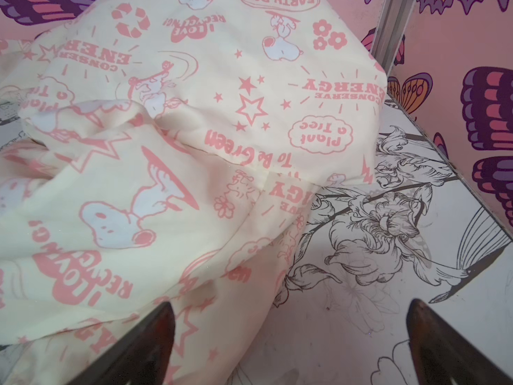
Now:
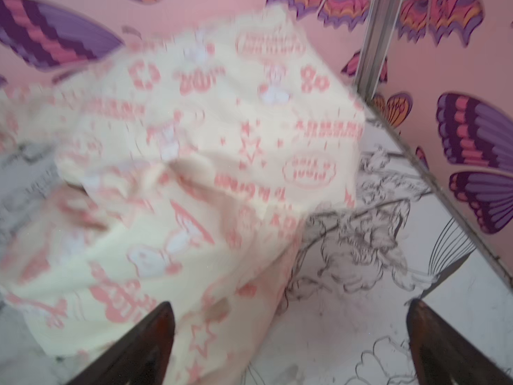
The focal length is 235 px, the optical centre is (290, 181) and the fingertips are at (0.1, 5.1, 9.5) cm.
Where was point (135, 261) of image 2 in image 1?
[92, 224]
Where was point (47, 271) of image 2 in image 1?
out of view
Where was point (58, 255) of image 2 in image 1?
out of view
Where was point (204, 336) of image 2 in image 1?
[181, 327]
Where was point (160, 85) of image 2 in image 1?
[148, 32]
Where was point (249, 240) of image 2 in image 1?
[244, 211]
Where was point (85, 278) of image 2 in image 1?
[24, 243]
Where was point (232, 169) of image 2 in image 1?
[228, 129]
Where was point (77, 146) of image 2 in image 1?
[44, 94]
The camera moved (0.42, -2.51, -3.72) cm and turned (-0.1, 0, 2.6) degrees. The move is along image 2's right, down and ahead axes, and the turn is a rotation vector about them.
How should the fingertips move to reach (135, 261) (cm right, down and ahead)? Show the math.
In image 1: (92, 224)
Lens distortion: small
Without the rotation = (92, 224) rotated by (0.1, 0, -2.6) degrees = (94, 233)
Parallax in x = 94 − 135 = -41 px
Pixels from centre = 94 − 290 = -196 px
Depth = (focal length × move right − pixels from centre × move ahead) / parallax = (235 × 0.42 − (-196) × (-3.72)) / (-41) = (98.7 − 729.12) / (-41) = -630.42 / (-41) = 15.4 cm
Right of the camera ≈ -10.2 cm
Down from the camera ≈ 4.9 cm
From the fingertips = (right, down, depth) − fingertips = (-10.2, 4.9, 15.4) − (0.1, 5.1, 9.5) = (-10.3, -0.2, 5.9) cm
Between the fingers? no
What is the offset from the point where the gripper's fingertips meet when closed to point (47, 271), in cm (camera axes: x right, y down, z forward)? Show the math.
In image 1: out of view, so can't triangulate
Estimated depth ≈ 14.9 cm
Right of the camera ≈ -15.5 cm
Down from the camera ≈ 5.3 cm
From the fingertips = (right, down, depth) − fingertips = (-15.5, 5.3, 14.9) − (0.1, 5.1, 9.5) = (-15.6, 0.2, 5.4) cm
Between the fingers? no
